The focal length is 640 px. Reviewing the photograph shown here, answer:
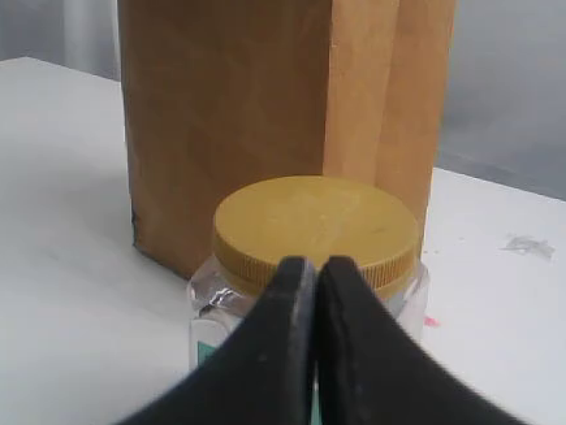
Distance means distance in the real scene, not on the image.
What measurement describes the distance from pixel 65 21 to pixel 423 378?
1219mm

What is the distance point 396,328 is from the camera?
0.091 meters

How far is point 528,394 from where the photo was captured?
430 mm

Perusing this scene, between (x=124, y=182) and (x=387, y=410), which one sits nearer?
(x=387, y=410)

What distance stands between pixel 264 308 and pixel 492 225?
580mm

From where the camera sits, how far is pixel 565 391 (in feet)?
1.421

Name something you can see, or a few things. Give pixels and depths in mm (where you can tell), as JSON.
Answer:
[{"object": "bag", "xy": [284, 86], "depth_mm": 386}, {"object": "jar", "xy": [316, 222]}]

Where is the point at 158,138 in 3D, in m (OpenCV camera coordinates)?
(-0.095, -0.056, 0.487)

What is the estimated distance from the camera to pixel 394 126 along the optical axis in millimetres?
438

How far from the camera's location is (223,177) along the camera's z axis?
0.452 metres

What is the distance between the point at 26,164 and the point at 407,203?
45.4 centimetres

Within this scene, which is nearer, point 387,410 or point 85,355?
point 387,410

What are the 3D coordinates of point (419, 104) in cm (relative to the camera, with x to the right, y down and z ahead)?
(9.8, -7.7, 45.0)

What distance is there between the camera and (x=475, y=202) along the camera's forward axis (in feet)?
2.242

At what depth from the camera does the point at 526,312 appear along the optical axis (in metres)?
0.510

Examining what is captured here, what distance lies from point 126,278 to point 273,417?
48.6 cm

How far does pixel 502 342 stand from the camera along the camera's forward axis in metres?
0.476

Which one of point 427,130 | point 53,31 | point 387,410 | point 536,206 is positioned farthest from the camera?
point 53,31
